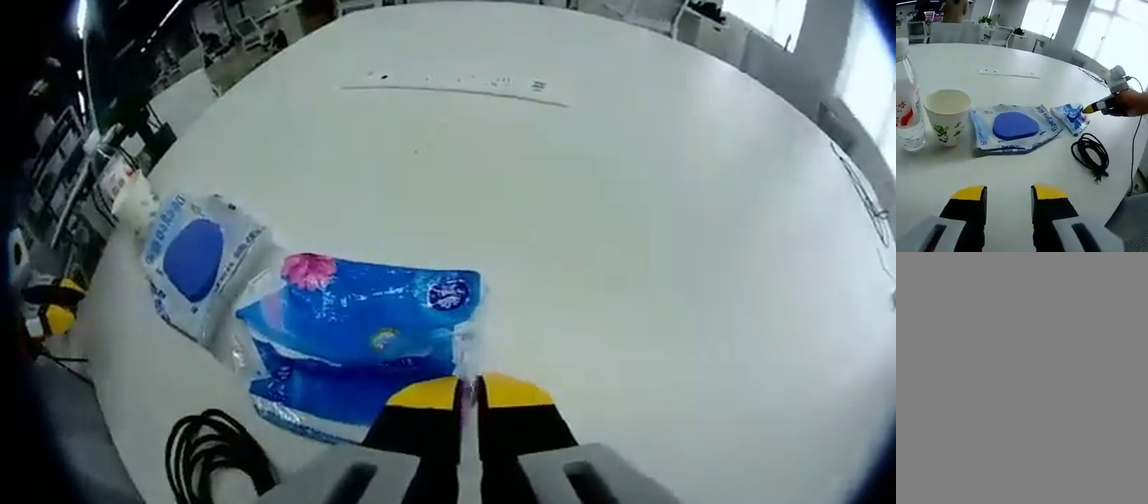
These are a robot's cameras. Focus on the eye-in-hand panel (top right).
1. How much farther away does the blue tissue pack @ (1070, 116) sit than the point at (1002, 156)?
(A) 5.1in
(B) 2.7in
A
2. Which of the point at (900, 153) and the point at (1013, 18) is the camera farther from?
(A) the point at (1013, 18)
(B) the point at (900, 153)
A
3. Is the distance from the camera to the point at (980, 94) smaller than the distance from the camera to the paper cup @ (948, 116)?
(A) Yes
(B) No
B
